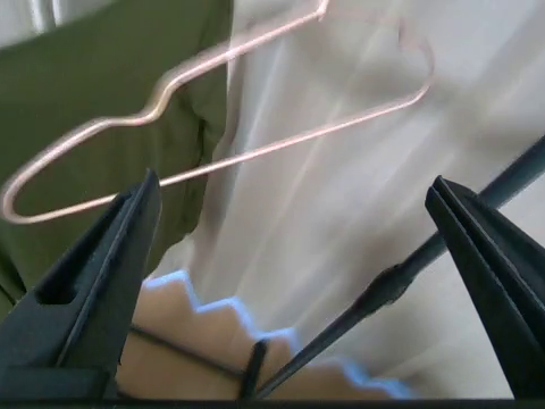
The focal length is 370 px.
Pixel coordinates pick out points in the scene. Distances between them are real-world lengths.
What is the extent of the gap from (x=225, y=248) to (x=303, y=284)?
0.211m

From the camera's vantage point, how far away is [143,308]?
104.6cm

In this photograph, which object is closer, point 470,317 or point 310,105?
point 310,105

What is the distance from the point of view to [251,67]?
1.612 ft

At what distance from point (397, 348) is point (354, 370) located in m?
0.234

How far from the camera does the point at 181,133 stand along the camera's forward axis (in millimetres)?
523

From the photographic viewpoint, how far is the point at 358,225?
0.680m

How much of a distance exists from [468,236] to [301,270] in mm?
766

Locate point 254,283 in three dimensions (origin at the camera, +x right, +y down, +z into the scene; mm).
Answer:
(-46, 208, 972)

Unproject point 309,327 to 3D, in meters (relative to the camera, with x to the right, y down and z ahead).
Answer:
(0.107, 0.356, 1.066)

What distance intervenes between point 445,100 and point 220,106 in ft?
0.961

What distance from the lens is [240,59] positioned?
0.485m

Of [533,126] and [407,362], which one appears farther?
[407,362]

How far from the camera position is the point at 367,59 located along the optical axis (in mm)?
434

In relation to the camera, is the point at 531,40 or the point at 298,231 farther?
the point at 298,231

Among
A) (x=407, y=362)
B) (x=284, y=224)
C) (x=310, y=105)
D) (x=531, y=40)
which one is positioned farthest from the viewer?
(x=407, y=362)

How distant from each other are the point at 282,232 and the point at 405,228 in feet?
0.813

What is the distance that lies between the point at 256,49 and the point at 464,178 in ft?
1.126

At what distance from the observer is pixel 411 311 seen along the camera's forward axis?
0.862 m

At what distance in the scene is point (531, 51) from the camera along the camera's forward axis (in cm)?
37.7

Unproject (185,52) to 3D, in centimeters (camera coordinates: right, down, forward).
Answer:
(-10.5, -18.5, 44.8)

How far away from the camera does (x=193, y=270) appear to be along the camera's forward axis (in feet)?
3.408

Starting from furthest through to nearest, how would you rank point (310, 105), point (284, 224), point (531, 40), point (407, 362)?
point (407, 362), point (284, 224), point (310, 105), point (531, 40)
